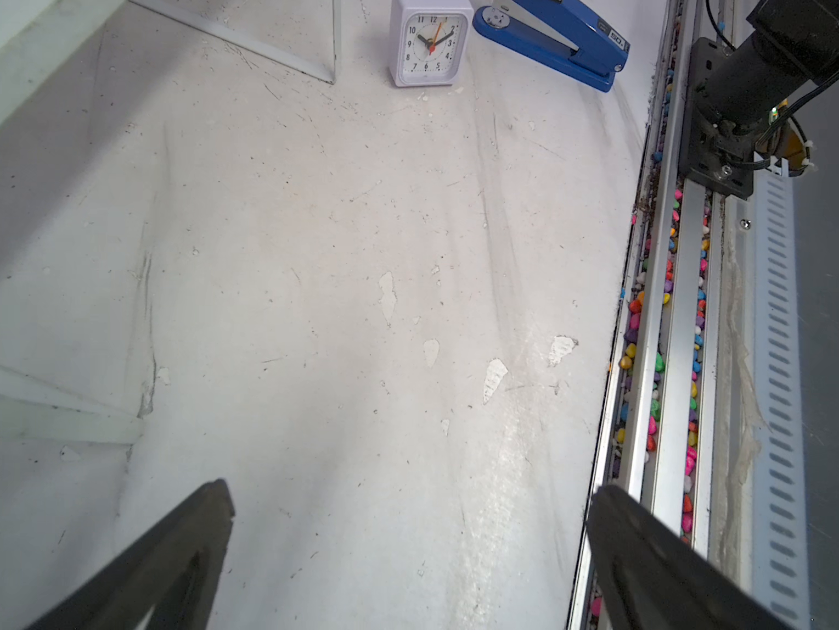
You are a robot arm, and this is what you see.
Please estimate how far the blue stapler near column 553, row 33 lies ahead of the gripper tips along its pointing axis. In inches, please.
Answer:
Roughly 14.6 inches
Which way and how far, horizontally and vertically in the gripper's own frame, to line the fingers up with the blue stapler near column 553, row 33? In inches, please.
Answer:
Right: 5.4 inches, up: 5.5 inches
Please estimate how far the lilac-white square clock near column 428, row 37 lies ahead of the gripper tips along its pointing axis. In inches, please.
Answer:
Roughly 11.5 inches
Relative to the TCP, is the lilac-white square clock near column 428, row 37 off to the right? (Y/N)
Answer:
Y
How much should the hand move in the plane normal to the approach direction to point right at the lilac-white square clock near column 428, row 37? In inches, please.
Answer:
Right: 0.4 inches, up: 5.0 inches
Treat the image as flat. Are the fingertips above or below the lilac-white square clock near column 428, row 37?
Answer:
Below
